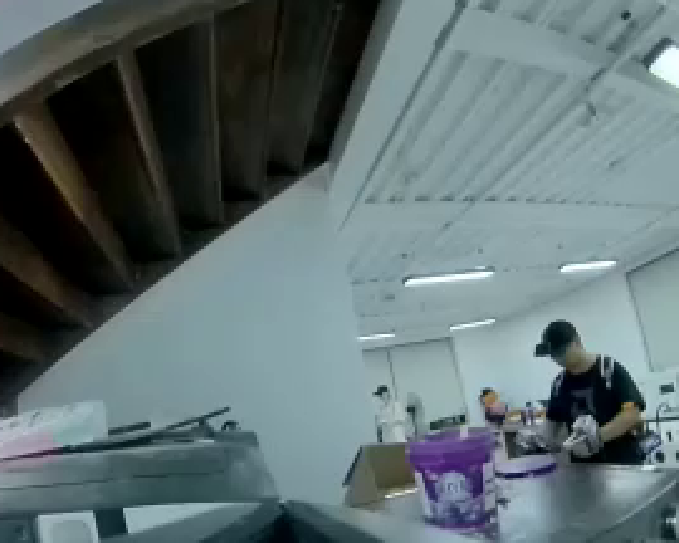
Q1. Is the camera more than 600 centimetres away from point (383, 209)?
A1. nope

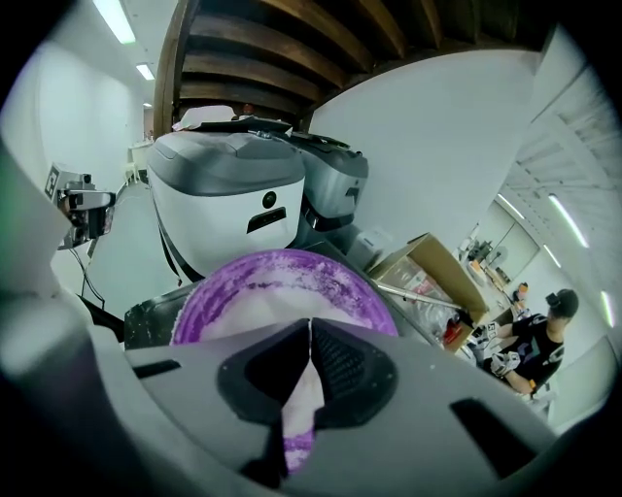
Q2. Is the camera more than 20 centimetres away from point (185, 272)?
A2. yep

